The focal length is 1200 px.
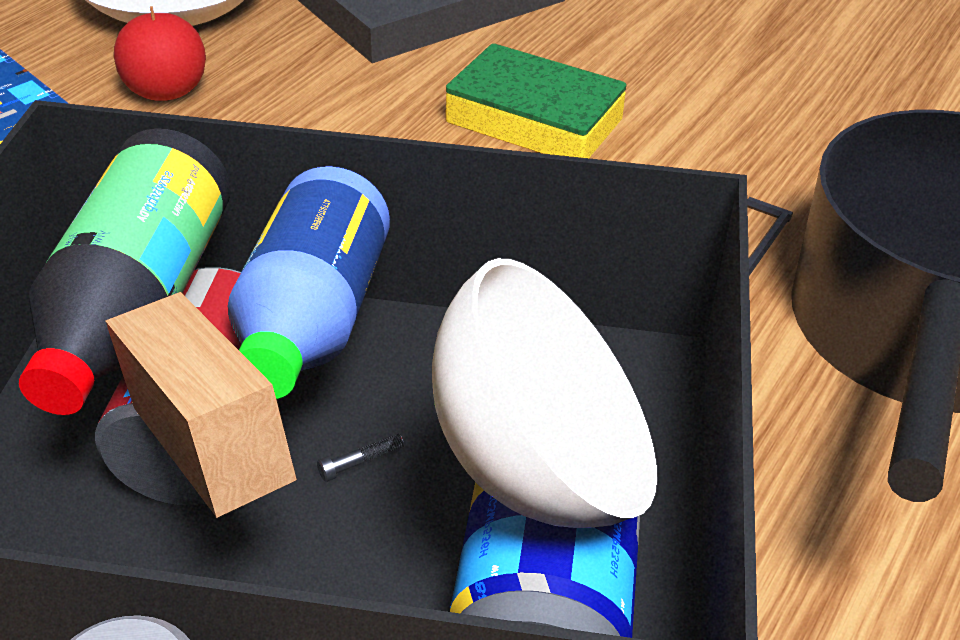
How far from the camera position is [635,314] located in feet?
2.343

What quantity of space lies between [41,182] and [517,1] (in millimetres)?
459

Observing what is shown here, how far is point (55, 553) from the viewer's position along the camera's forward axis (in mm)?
592

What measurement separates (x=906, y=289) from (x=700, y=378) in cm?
12.4

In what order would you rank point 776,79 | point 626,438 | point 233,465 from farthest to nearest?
1. point 776,79
2. point 626,438
3. point 233,465

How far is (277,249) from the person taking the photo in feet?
1.927

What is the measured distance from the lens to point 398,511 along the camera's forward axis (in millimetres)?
617

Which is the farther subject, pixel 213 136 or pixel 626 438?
pixel 213 136

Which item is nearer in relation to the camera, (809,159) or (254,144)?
(254,144)

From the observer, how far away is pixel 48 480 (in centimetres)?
62.6

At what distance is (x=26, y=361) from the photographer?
0.690 m

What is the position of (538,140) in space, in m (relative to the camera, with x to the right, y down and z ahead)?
(0.042, -0.128, 0.853)

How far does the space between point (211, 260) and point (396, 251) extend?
0.390ft

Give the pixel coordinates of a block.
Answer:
[203, 402]

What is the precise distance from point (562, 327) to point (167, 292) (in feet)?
0.642

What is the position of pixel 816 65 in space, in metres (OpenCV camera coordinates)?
(0.270, -0.204, 0.961)

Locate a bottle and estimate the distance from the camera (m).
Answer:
[120, 259], 0.569 m

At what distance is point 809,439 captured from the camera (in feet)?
2.178

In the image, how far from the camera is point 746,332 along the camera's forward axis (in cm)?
55.0
